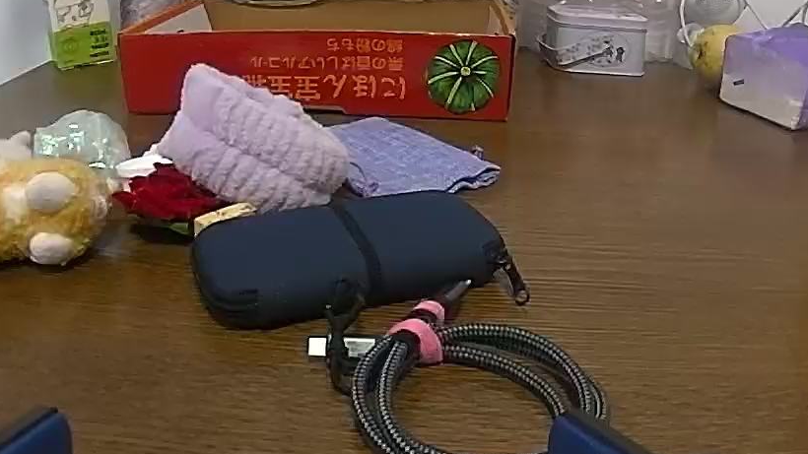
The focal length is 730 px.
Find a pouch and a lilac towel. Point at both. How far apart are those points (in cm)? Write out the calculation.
Pouch: pixel (274, 267), depth ≈ 31.2 cm
Lilac towel: pixel (236, 138), depth ≈ 36.9 cm
Gap in the image plane ≈ 6.7 cm
Depth gap = 36.9 − 31.2 = 5.7 cm
Straight-line distance = √(gap in the image plane² + depth gap²) = √(6.7² + 5.7²) = 8.8 cm
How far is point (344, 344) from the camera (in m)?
0.282
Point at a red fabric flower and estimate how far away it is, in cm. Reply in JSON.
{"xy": [165, 195], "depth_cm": 37.3}
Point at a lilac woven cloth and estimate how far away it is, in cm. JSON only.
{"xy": [389, 156], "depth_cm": 47.7}
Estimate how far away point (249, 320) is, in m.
0.307
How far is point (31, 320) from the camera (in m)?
0.325
